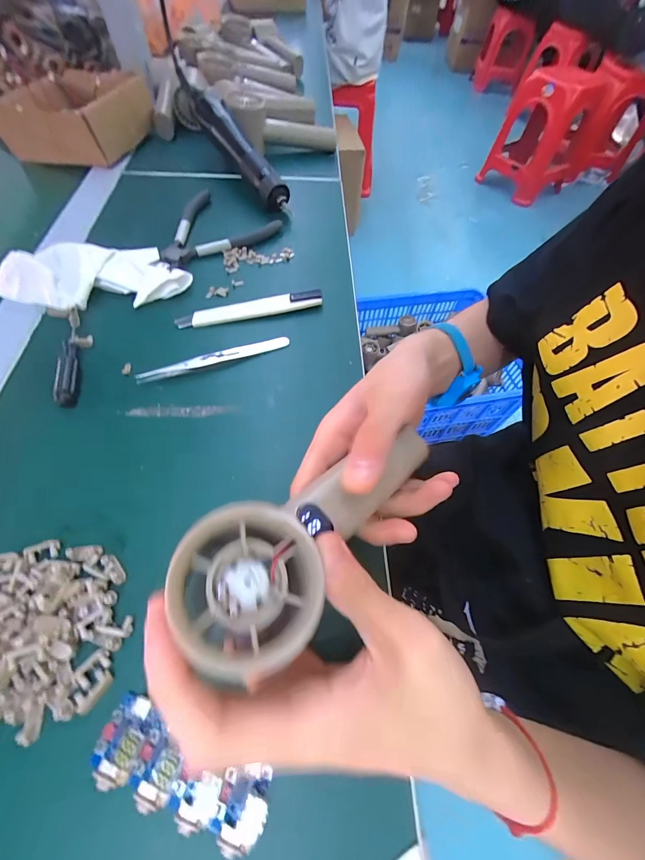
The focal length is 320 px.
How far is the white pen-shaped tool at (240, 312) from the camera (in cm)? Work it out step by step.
Edges: (175, 325), (322, 297)
Real size parallel to the image plane ≈ 14.5 cm
Size in the image = √((322 - 175)² + (325 - 297)²) = 150 px
Distance from the camera = focal length × real size / size in the image = 320 × 14.5 / 150 = 30.9 cm
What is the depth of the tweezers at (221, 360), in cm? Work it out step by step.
Edges: (136, 379), (289, 340)
Real size parallel to the image plane ≈ 13.8 cm
Size in the image = √((289 - 136)² + (379 - 340)²) = 158 px
Distance from the camera = focal length × real size / size in the image = 320 × 13.8 / 158 = 27.9 cm
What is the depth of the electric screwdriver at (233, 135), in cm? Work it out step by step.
Edges: (172, 56), (287, 203)
Real size parallel to the image plane ≈ 24.1 cm
Size in the image = √((287 - 172)² + (203 - 56)²) = 187 px
Distance from the camera = focal length × real size / size in the image = 320 × 24.1 / 187 = 41.2 cm
